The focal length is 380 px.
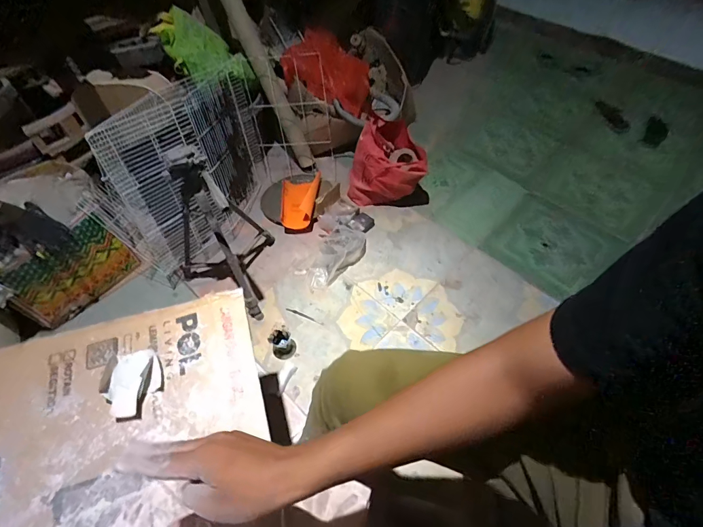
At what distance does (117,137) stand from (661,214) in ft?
5.819

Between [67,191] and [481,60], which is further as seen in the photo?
[481,60]

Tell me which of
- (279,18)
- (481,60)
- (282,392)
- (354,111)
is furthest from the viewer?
(481,60)

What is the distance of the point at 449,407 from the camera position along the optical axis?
360 millimetres

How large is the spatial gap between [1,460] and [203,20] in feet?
4.673

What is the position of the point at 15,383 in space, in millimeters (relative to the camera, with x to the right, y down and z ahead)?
(-572, 205, 647)

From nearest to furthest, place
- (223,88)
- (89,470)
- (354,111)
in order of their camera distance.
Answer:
(89,470) < (223,88) < (354,111)

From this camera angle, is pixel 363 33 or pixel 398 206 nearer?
pixel 398 206

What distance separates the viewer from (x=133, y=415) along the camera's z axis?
2.028ft

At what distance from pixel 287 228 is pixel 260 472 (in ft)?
3.600

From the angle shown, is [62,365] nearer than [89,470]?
No

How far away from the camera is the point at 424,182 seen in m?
1.493

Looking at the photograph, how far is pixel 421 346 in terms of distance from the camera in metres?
1.146

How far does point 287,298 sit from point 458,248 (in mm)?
624

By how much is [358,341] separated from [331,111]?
2.821ft

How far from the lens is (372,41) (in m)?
1.733

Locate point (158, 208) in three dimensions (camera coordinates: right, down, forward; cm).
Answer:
(-55.9, -16.0, 110.1)

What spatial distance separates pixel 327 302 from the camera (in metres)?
1.240

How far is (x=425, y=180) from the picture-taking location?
1.498 m

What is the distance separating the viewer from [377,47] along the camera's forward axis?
176.6 cm

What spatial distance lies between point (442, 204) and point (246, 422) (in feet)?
3.809

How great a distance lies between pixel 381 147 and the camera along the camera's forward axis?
132.0cm

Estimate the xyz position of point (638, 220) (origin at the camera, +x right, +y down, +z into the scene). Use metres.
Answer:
(1.049, -0.157, 1.387)
